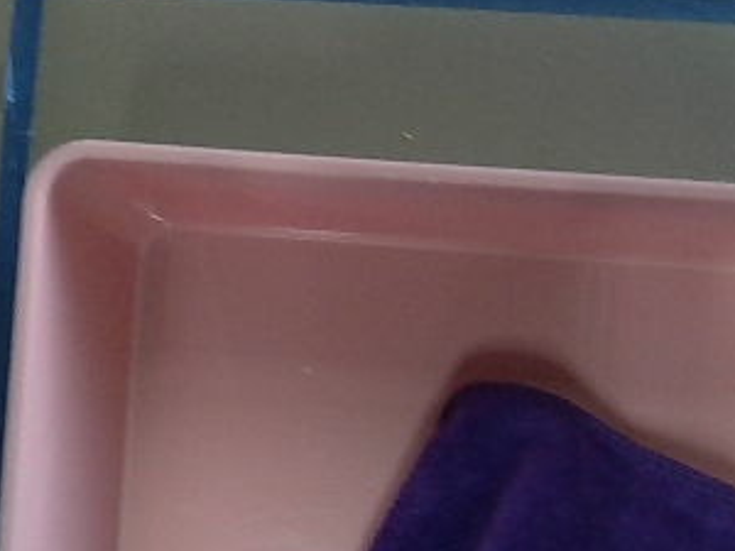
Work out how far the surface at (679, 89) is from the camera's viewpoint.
37.1 centimeters
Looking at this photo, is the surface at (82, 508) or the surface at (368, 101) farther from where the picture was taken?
the surface at (368, 101)
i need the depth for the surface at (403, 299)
35.9 centimeters
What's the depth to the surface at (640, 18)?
37.1 centimeters
